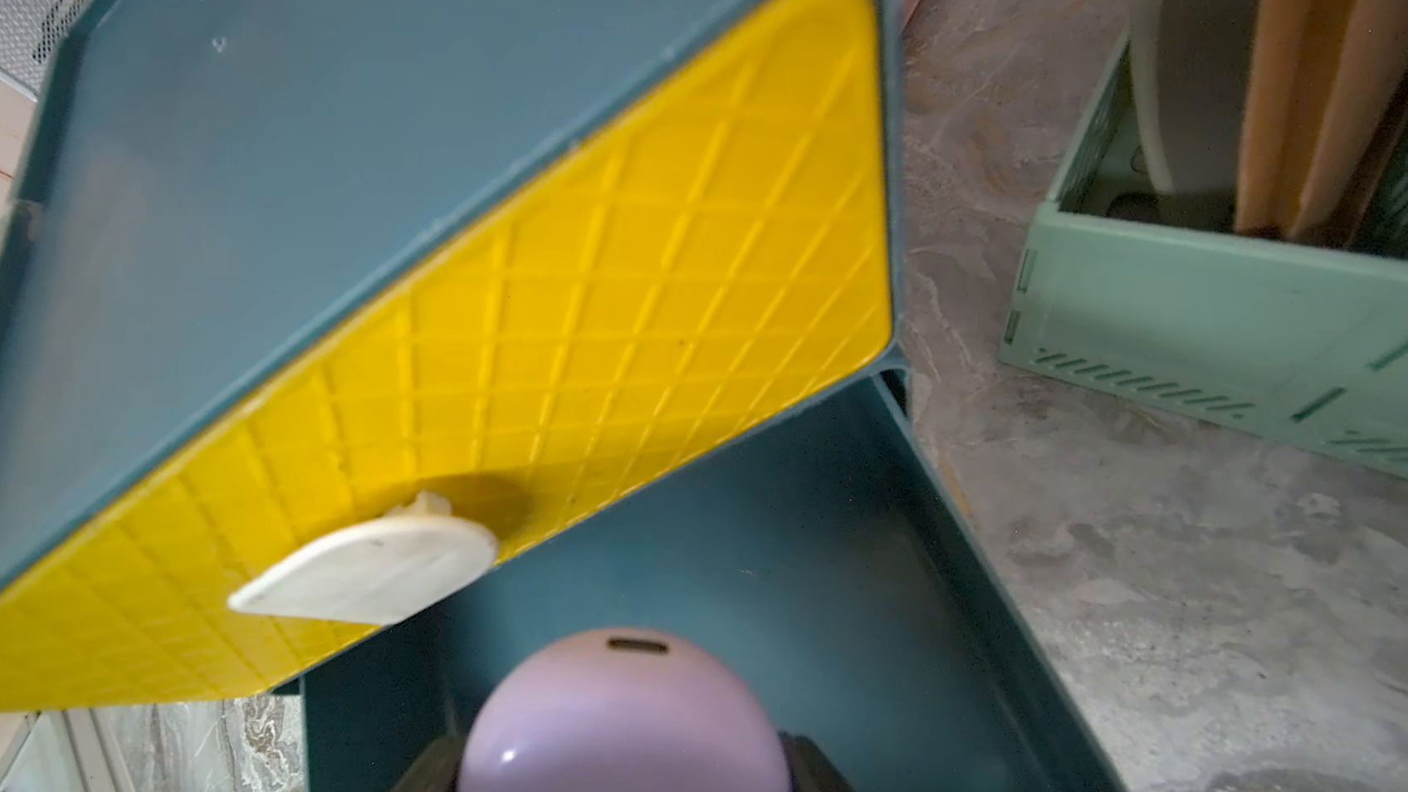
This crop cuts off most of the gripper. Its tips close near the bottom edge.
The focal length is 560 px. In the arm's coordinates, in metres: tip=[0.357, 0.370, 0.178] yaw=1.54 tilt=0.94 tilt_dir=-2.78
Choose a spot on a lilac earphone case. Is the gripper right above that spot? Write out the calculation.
Lilac earphone case: pixel (618, 784)
Where the gripper would land: (629, 765)
Offset right in the picture ≈ 0.010 m
Offset up in the picture ≈ 0.000 m
Picture right, in the arm's axes = (cos(yaw), sin(yaw)) = (cos(1.54), sin(1.54)) = (0.031, 1.000)
Picture up, in the arm's axes = (-sin(yaw), cos(yaw)) = (-1.000, 0.031)
Move = offset right × picture right + offset up × picture up = 0.010 × (0.031, 1.000) + 0.000 × (-1.000, 0.031) = (0.000, 0.010) m
New position = tip + move = (0.357, 0.370) + (0.000, 0.010) = (0.357, 0.380) m
Length of the move = √(0.000² + 0.010²) = 0.010 m
Lined up (within 0.02 m)? 0.010 < 0.02, so yes
